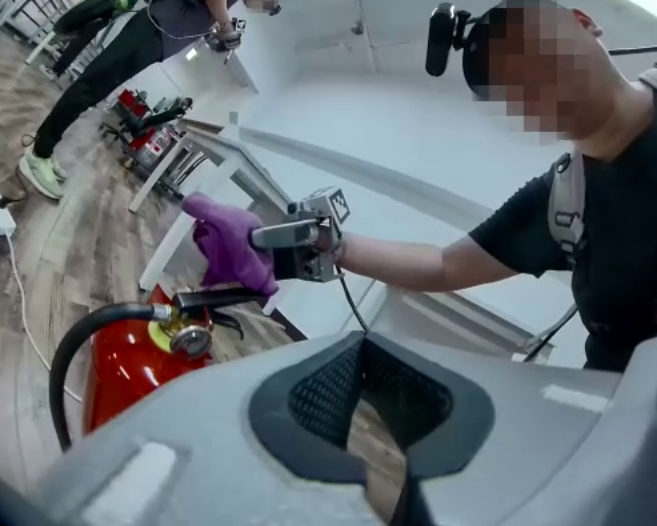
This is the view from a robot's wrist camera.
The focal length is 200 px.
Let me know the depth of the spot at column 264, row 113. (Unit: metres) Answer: 2.49 m
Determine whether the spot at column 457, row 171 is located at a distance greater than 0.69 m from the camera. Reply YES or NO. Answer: YES
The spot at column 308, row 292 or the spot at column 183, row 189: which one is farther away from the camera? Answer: the spot at column 183, row 189
